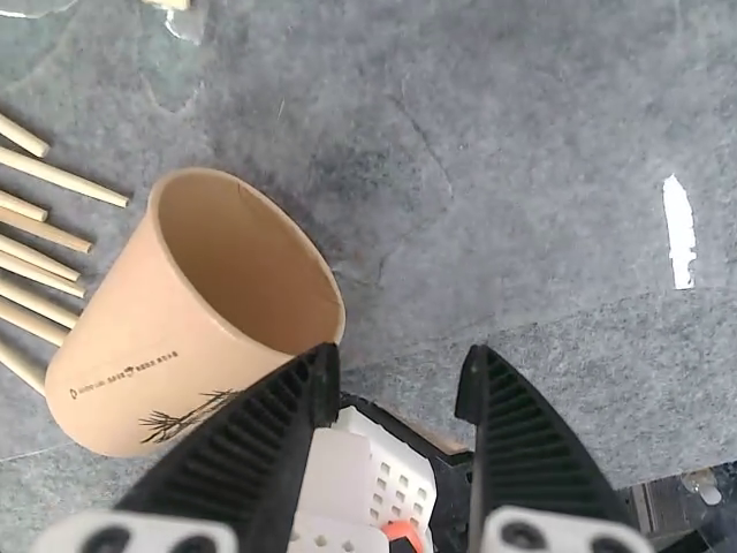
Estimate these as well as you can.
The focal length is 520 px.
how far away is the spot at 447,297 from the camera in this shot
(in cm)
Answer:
21.5 centimetres
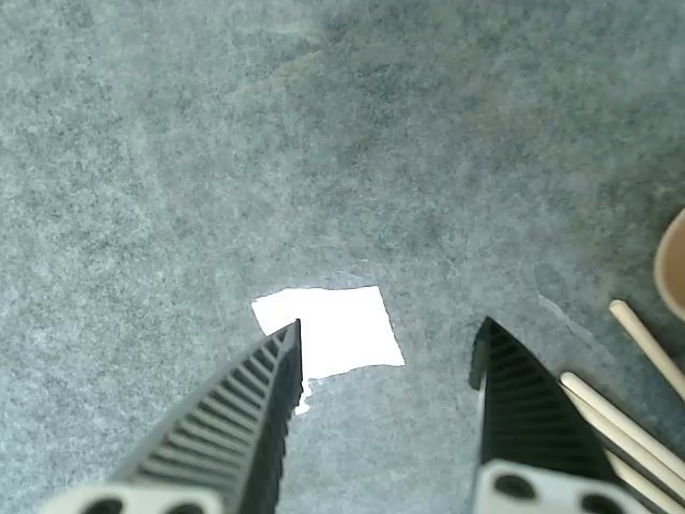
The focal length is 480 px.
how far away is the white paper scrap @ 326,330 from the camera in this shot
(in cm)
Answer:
18.9 centimetres
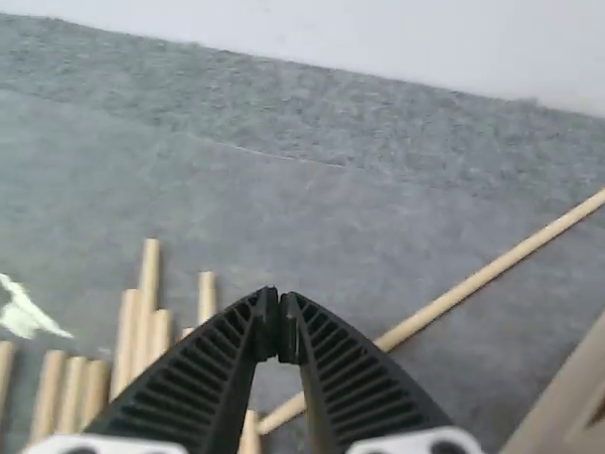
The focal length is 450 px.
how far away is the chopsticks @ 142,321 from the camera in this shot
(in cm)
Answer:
17.9 centimetres
